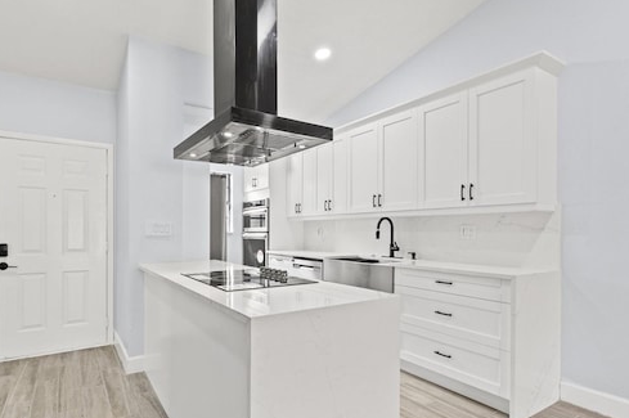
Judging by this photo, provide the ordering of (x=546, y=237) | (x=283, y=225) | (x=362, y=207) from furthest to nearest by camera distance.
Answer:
(x=283, y=225), (x=362, y=207), (x=546, y=237)

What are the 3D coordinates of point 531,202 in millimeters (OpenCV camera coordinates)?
(1494, -36, 2660)

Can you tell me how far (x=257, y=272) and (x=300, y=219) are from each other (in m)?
2.54

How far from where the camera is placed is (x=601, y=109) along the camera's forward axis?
2.67 m

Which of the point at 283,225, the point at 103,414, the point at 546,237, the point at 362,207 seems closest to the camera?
the point at 103,414

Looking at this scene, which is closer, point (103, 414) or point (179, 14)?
point (103, 414)

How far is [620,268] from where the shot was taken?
251cm

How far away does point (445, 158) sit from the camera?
3.18m

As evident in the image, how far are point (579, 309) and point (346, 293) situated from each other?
2042 millimetres

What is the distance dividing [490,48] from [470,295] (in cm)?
214

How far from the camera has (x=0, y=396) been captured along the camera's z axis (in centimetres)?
236

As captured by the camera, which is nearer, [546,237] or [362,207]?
[546,237]

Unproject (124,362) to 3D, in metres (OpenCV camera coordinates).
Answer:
(-1.66, 1.33, 2.95)

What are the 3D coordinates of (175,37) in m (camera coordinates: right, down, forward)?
(-1.24, -1.50, 3.18)

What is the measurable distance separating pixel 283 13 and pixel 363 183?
1774mm

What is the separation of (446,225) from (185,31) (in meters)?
2.90

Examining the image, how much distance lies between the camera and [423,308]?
291cm

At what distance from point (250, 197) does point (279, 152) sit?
8.71 feet

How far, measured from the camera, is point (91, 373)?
281 centimetres

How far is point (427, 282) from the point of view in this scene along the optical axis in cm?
289

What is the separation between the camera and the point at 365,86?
4.44 m

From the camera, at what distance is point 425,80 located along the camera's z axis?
385 cm

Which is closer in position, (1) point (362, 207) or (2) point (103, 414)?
(2) point (103, 414)
